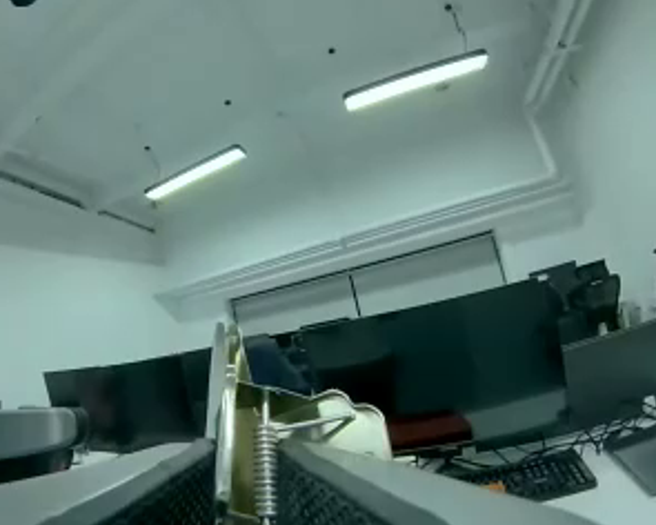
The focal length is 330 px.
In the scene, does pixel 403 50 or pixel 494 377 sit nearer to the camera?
pixel 494 377

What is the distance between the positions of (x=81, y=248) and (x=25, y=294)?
1.02 meters

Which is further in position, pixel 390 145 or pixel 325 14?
pixel 390 145

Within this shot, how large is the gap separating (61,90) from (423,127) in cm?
376.1

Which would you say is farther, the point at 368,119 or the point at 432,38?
the point at 368,119

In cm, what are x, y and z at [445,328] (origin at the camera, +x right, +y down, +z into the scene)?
(28.4, 15.3, 80.4)

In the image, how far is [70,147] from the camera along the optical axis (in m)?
2.79

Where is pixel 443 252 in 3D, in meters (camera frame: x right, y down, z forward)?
(1.425, -0.126, 4.201)

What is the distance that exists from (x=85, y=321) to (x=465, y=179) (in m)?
4.64

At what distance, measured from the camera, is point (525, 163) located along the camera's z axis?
3709 mm

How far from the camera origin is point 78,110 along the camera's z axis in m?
2.42

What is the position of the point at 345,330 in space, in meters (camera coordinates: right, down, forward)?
(0.047, 0.170, 0.849)

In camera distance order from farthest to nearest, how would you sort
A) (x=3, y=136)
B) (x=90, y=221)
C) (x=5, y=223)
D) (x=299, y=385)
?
(x=90, y=221)
(x=5, y=223)
(x=3, y=136)
(x=299, y=385)

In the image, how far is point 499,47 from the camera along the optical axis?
3175 mm

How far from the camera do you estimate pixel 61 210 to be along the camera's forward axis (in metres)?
3.23

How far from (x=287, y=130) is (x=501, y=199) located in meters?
2.45

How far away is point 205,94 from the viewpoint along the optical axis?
9.432ft

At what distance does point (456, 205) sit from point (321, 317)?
6.961ft

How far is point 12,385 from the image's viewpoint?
2062 millimetres

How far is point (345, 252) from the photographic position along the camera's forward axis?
153.12 inches

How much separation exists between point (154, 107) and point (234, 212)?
190.5 cm

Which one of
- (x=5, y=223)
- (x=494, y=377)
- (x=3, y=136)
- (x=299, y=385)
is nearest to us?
(x=494, y=377)

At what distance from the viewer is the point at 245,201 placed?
14.559ft
